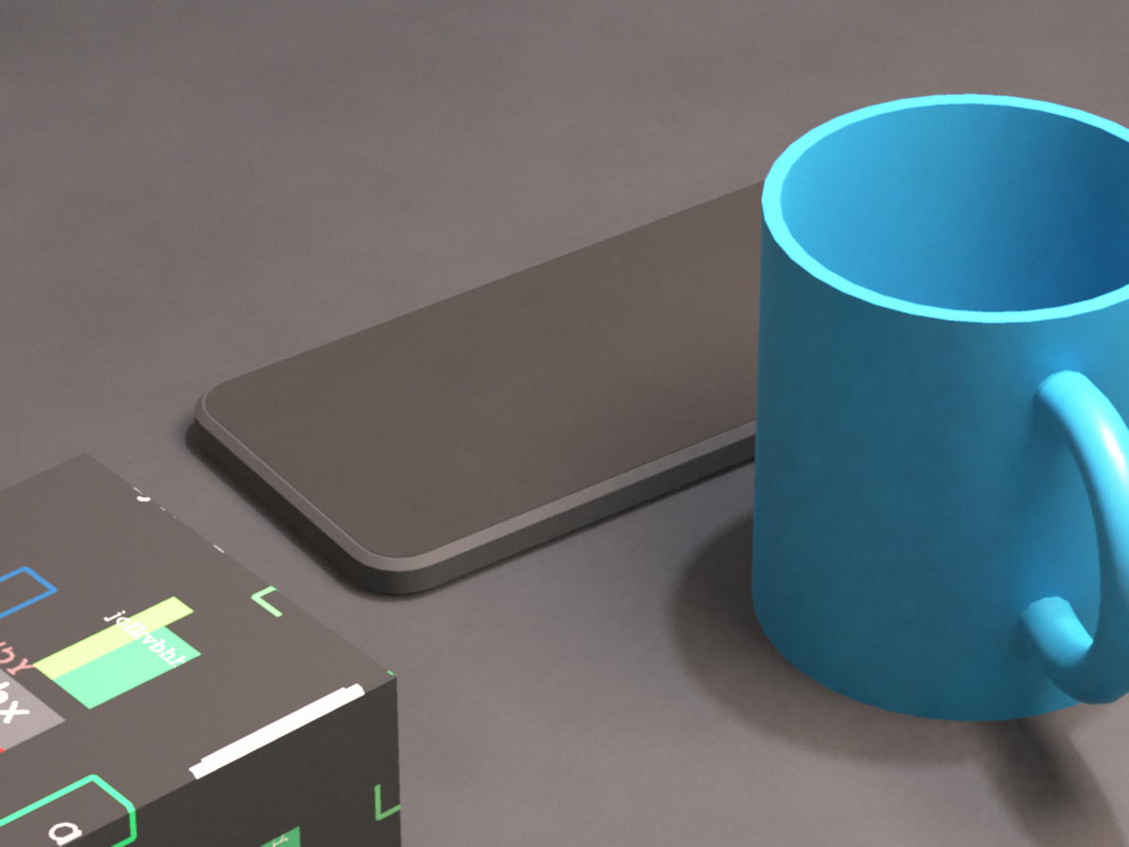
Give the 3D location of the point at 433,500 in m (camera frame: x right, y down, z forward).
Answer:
(-0.024, 0.014, 0.858)

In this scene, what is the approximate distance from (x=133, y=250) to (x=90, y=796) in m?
0.23

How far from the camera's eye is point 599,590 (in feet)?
2.78

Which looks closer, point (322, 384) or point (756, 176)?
point (322, 384)

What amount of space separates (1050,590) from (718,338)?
122 mm

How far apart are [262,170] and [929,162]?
0.608 ft

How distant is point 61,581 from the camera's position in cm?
78.5

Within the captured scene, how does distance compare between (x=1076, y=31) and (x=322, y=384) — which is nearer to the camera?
(x=322, y=384)

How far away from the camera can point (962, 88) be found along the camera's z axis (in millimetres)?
999

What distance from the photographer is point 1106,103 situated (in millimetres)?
993

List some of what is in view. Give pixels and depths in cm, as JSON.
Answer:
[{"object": "mug", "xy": [947, 418], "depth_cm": 78.2}]

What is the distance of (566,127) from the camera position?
98.5 cm

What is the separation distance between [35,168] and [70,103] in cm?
2.7

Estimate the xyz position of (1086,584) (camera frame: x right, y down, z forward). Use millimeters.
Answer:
(89, 28, 806)

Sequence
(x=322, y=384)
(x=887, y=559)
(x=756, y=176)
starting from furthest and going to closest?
(x=756, y=176)
(x=322, y=384)
(x=887, y=559)

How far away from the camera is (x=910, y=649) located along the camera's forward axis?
0.81 meters

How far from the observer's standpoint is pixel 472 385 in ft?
2.92

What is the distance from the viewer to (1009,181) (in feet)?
2.75
